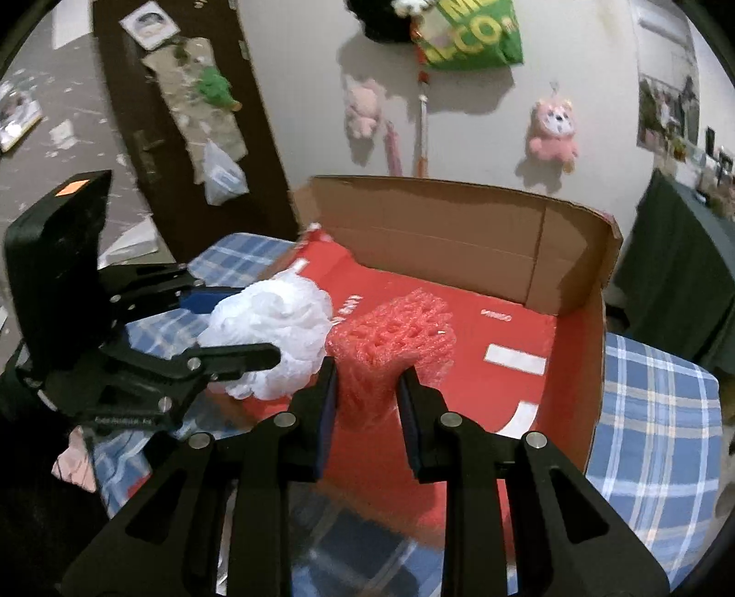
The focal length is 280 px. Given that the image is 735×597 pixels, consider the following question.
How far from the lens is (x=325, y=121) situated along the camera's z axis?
119.3 centimetres

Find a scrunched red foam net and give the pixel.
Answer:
[391, 348]

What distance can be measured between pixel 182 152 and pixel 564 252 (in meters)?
1.425

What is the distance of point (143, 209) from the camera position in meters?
0.893

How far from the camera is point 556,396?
20.5cm

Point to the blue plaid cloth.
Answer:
[657,422]

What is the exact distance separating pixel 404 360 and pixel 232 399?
0.755 feet

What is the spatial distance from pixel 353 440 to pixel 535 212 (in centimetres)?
26.5

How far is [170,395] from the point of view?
0.335ft

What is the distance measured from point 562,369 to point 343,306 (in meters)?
0.264

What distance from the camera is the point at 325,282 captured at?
0.368m

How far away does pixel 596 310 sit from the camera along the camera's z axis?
0.633 ft

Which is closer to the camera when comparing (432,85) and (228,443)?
(228,443)

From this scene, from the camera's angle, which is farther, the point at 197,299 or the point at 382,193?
the point at 382,193

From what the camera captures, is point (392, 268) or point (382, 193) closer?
point (382, 193)

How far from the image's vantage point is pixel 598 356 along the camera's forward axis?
0.526 ft

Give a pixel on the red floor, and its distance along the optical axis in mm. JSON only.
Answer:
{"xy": [505, 331], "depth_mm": 280}

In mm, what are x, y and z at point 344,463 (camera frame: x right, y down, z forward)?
(-17, 145, 210)

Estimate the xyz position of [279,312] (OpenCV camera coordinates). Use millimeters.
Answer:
(-49, 11, 156)

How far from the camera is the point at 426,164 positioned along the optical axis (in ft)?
3.107
